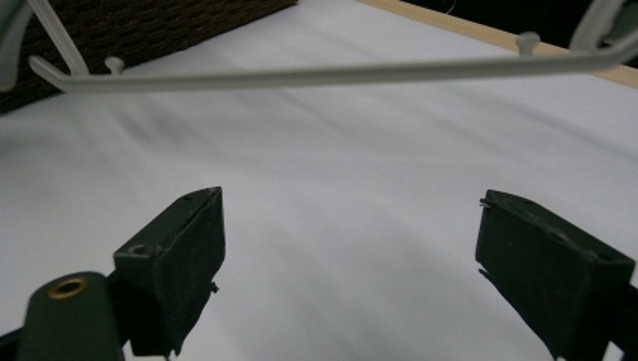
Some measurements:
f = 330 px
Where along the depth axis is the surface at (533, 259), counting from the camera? About 7.6 cm.
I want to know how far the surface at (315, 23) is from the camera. About 41.4 cm.
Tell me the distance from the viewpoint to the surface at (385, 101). About 29.7 cm.
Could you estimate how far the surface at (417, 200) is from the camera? About 22.1 cm.
